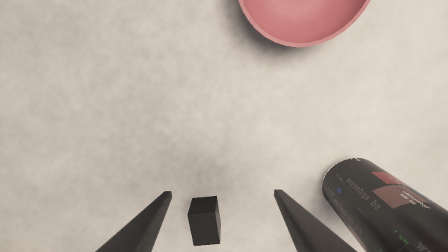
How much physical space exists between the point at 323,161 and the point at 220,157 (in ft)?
0.382

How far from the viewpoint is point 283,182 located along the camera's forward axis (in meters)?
0.232

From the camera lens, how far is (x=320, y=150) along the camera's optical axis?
0.722ft

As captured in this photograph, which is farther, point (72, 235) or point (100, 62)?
point (72, 235)

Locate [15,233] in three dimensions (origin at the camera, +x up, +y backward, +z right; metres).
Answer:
(-0.142, -0.262, -0.277)

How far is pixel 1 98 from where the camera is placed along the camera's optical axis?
0.213 metres

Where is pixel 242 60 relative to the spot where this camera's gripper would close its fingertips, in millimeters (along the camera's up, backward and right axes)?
(109, -65, 18)

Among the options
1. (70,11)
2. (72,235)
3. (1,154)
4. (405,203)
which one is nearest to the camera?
(405,203)

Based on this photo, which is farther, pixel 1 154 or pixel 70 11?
pixel 1 154

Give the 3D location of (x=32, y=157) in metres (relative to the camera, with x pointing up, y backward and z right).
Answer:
(-0.036, -0.231, -0.223)

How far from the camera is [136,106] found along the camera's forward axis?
0.212 meters

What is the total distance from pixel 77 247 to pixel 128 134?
0.185 meters

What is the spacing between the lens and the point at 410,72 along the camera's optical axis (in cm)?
19.6

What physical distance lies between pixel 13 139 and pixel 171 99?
7.51 inches

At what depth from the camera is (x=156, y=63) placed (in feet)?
0.653

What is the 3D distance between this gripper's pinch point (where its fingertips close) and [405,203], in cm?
13.5

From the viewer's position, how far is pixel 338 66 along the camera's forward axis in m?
0.196

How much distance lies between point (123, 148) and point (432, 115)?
0.336 metres

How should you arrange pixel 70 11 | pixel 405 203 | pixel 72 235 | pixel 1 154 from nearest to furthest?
pixel 405 203 → pixel 70 11 → pixel 1 154 → pixel 72 235

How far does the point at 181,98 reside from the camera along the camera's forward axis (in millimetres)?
208

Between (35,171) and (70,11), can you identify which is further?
(35,171)

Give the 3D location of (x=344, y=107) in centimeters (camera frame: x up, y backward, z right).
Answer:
(1.9, -20.6, 12.5)

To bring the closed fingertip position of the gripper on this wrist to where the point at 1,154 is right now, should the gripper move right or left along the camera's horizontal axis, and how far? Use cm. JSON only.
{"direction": "left", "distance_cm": 26.0}

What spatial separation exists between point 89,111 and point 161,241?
0.184 meters

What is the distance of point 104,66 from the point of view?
0.201m

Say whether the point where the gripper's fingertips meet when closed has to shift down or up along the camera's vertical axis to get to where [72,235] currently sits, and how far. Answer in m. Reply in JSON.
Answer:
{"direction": "down", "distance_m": 0.099}
